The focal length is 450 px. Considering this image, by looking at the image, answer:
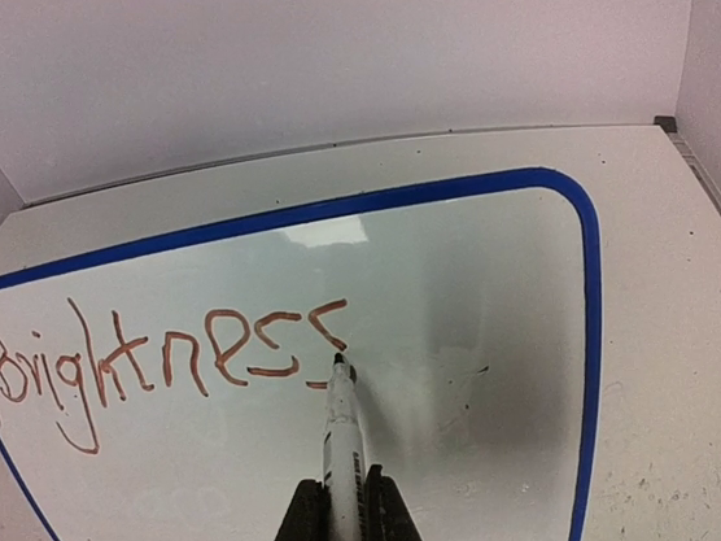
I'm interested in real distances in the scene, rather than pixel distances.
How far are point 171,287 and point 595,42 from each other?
1.685 feet

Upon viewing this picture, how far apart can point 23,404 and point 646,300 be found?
415mm

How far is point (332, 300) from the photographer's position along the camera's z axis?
0.141 meters

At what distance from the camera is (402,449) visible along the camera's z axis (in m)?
0.153

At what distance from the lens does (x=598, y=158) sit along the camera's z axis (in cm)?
42.6

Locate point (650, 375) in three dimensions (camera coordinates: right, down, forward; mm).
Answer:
(203, 73, 262)

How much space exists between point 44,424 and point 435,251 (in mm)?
198

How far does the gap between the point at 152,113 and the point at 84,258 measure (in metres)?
0.526

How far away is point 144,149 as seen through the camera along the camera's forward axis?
631 mm

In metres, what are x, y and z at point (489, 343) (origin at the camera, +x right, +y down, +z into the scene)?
(0.042, 0.023, 0.140)

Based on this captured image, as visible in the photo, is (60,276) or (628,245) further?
(628,245)

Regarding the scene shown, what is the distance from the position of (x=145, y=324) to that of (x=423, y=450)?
0.364ft

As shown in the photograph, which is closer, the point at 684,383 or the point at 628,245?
the point at 684,383

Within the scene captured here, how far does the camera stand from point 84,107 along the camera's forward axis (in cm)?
57.8

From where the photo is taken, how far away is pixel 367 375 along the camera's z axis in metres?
0.147

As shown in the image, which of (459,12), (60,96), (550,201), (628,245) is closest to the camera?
(550,201)

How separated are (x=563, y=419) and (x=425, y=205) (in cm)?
9.3

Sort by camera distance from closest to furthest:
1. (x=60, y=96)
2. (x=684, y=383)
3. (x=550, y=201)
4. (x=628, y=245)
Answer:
(x=550, y=201) < (x=684, y=383) < (x=628, y=245) < (x=60, y=96)

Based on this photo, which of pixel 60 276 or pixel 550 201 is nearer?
pixel 550 201

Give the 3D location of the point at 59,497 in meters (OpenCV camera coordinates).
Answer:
(-0.165, 0.126, 0.185)

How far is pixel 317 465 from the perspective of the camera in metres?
0.158

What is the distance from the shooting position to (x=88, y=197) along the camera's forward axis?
63.4 centimetres

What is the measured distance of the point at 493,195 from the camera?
0.418ft
